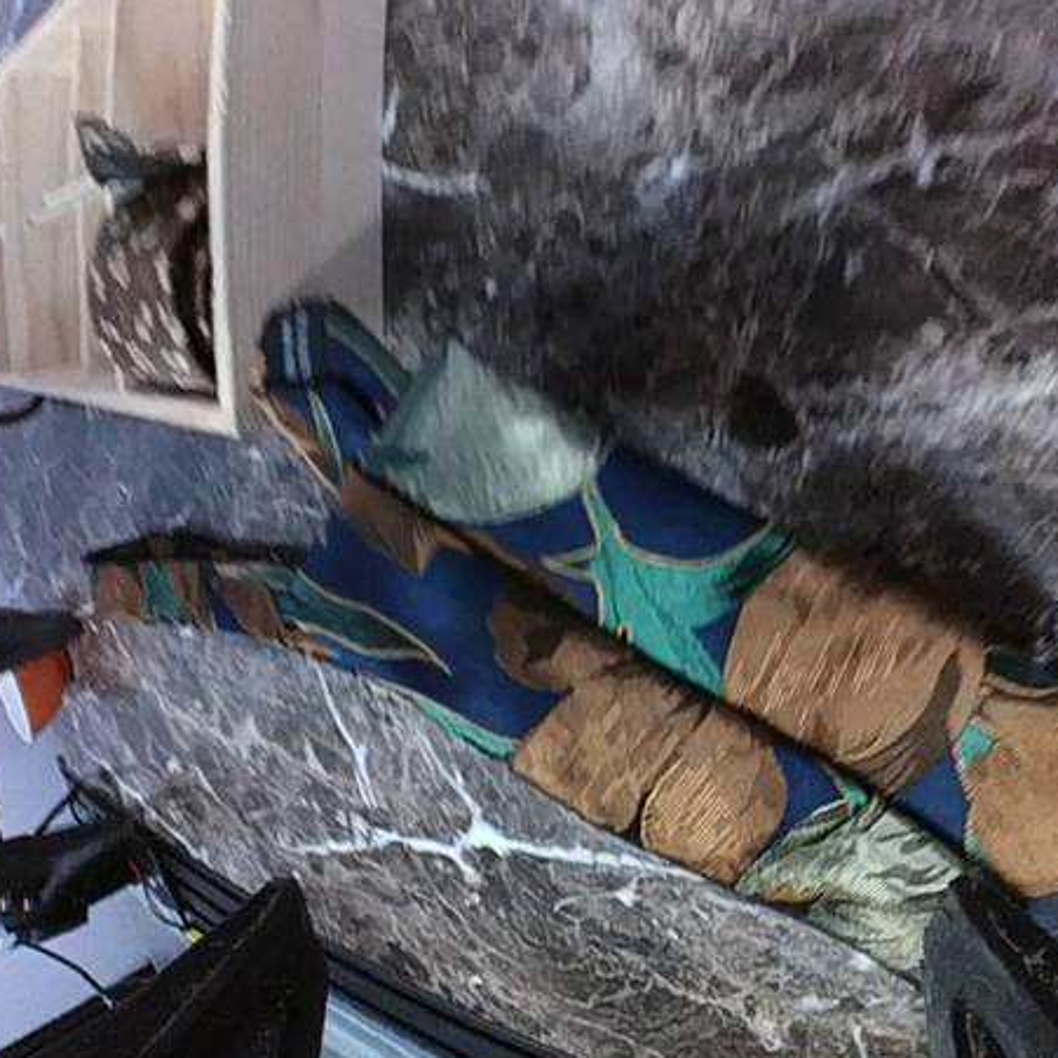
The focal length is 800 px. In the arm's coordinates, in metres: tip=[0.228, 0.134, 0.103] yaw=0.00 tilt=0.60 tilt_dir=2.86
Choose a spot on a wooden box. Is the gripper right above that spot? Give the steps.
Wooden box: pixel (249, 59)
Where the gripper would land: (800, 733)
Error right in the picture: about -0.140 m
Error up in the picture: about 0.142 m
Picture right, in the arm's axes = (cos(yaw), sin(yaw)) = (cos(0.00), sin(0.00)) = (1.000, 0.000)
Picture up, in the arm's axes = (-sin(yaw), cos(yaw)) = (0.000, 1.000)
Move = error right * picture right + error up * picture up = -0.140 * (1.000, 0.000) + 0.142 * (0.000, 1.000) = (-0.140, 0.142) m
Target = tip + move = (0.228, 0.134) + (-0.140, 0.142) = (0.088, 0.276) m
Length of the move = sqrt((-0.140)^2 + 0.142^2) = 0.199 m
Lined up (within 0.02 m)? 0.199 >= 0.02, so no
